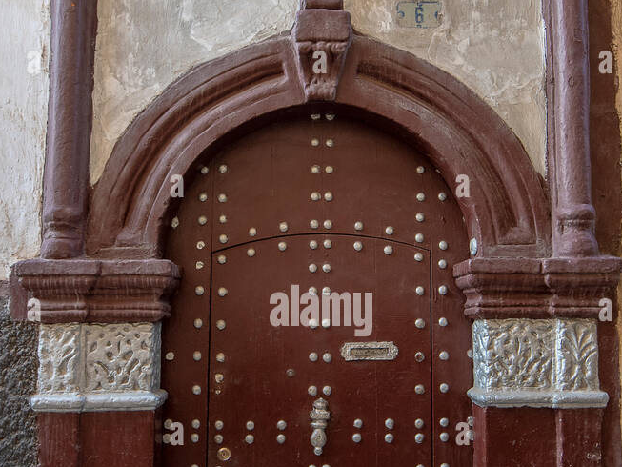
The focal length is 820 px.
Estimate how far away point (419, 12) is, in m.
3.05
